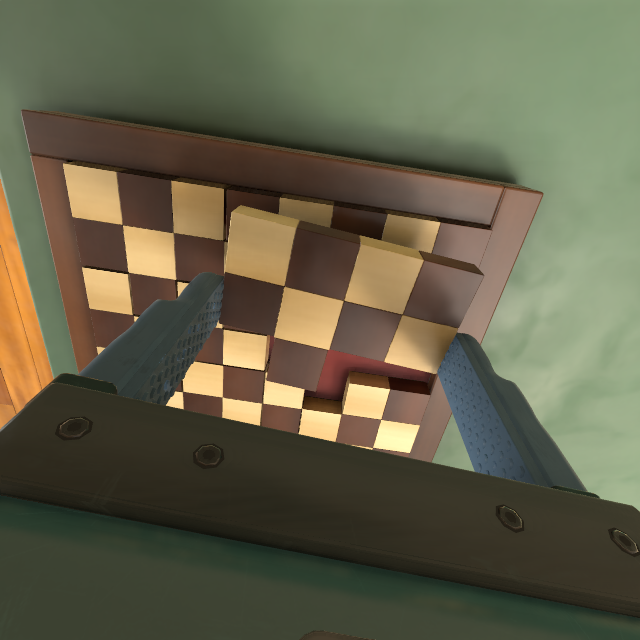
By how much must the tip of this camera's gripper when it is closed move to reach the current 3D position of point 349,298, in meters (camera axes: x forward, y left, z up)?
(-0.011, -0.005, 0.010)

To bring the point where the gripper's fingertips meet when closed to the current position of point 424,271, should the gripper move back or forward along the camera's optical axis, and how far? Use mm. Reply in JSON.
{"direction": "back", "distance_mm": 18}

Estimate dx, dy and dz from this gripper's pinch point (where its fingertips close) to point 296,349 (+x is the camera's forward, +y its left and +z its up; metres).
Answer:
(0.002, 0.017, -0.011)

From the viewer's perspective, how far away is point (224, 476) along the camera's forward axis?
0.179 ft

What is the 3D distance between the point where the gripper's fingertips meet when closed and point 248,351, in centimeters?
6.7

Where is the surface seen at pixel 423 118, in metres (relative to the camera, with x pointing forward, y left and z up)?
(0.168, -0.048, 0.093)

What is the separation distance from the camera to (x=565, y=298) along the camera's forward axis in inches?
8.07

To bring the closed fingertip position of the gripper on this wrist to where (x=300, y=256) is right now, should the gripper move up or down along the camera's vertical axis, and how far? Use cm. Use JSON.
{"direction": "up", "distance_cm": 2.5}

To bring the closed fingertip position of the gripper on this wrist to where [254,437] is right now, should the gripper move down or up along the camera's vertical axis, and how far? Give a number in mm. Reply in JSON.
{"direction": "down", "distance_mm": 18}

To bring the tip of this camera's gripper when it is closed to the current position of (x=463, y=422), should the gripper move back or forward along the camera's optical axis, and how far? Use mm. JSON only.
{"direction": "back", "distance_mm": 27}

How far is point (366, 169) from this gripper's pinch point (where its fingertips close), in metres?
0.068

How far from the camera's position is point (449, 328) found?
145 mm

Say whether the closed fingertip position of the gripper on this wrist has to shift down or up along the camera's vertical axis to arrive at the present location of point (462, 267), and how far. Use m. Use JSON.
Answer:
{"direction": "up", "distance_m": 0.021}

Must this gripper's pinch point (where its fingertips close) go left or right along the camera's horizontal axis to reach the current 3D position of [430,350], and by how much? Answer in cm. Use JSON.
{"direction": "right", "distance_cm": 3.9}

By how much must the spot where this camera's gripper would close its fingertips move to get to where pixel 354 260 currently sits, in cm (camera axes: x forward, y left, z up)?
(-1.8, -0.6, 2.4)

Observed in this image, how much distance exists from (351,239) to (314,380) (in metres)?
0.065

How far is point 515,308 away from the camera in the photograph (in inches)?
8.25

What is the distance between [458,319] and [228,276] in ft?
0.301

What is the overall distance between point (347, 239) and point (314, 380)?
0.065m

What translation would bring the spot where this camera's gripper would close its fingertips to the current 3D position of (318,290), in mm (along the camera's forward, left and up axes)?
(-12, 7, 13)
